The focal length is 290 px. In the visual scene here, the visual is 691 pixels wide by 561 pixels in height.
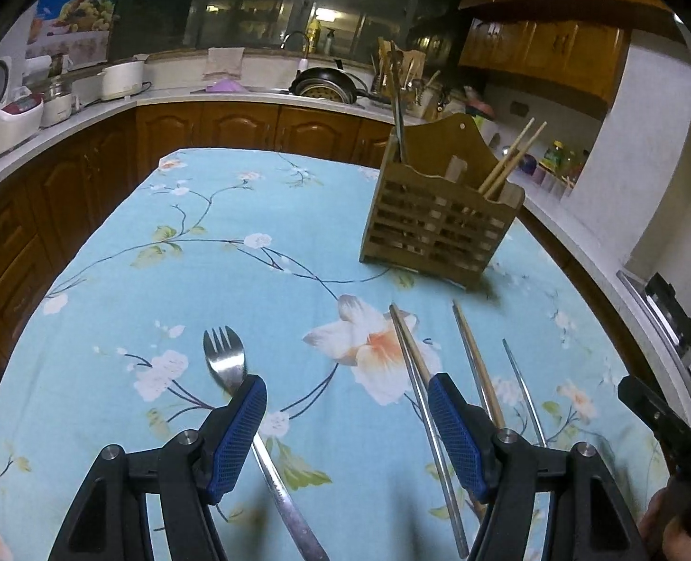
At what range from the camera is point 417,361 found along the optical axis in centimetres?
23.1

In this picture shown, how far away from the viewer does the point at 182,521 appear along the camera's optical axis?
3.8cm

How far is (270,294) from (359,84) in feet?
4.608

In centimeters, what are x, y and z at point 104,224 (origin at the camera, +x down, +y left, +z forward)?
(-7.9, 30.5, 27.2)

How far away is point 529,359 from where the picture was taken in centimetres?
26.1

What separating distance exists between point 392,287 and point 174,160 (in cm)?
45.8

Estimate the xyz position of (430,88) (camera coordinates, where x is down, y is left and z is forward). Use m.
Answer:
(-1.146, -0.493, 1.405)

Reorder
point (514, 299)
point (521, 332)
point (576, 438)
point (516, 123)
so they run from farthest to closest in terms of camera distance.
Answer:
point (516, 123) > point (514, 299) > point (521, 332) > point (576, 438)

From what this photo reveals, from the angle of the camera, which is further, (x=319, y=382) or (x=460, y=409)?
(x=319, y=382)

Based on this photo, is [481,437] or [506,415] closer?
[481,437]

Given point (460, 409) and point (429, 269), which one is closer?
point (460, 409)

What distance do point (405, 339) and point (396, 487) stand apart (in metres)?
0.127

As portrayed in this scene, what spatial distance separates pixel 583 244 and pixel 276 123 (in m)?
1.190

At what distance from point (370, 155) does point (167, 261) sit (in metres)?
1.196

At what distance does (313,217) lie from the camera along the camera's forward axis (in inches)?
14.55

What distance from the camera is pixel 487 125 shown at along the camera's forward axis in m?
1.193

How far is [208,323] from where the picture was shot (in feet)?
0.692

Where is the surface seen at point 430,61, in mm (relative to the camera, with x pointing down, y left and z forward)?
(-1459, -553, 1472)

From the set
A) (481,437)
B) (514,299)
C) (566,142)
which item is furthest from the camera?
(566,142)

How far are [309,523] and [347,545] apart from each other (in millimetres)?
26

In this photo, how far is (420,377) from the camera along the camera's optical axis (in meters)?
0.219

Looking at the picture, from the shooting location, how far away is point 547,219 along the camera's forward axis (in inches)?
23.07

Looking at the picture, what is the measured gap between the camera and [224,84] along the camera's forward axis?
43.13 inches
